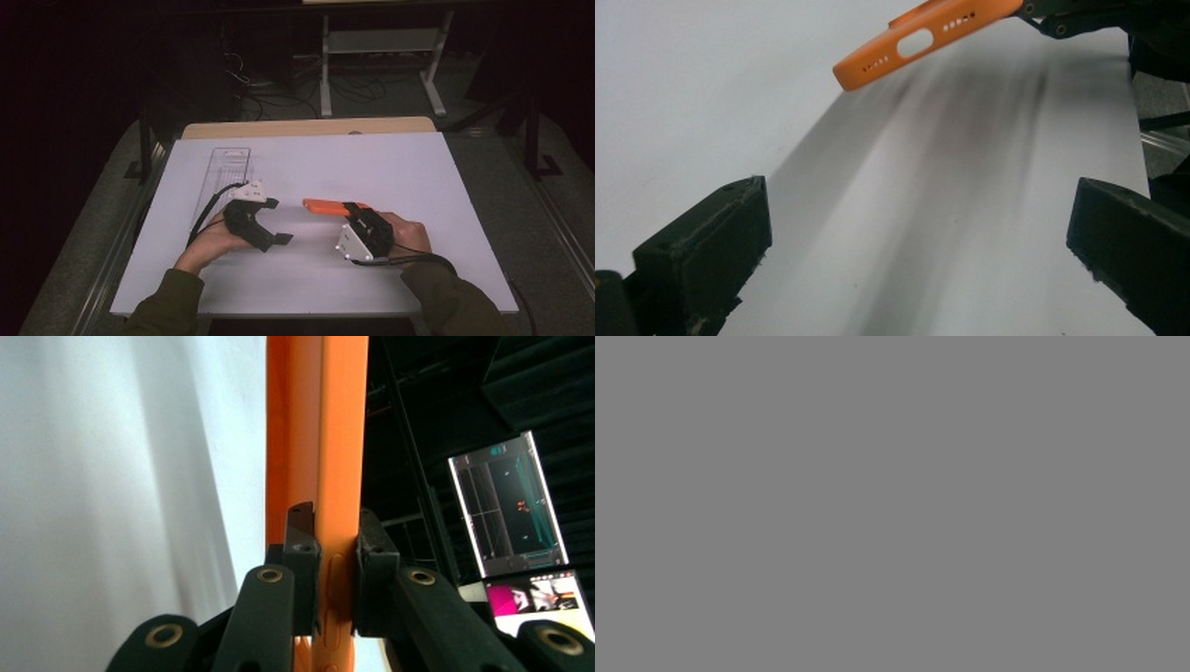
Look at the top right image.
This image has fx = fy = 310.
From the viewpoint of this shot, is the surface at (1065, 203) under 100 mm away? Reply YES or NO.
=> NO.
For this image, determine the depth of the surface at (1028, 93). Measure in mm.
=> 274 mm.
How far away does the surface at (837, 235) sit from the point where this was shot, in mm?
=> 175 mm.
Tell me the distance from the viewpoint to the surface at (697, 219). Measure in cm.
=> 6 cm.
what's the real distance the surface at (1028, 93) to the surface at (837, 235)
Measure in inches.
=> 8 in.
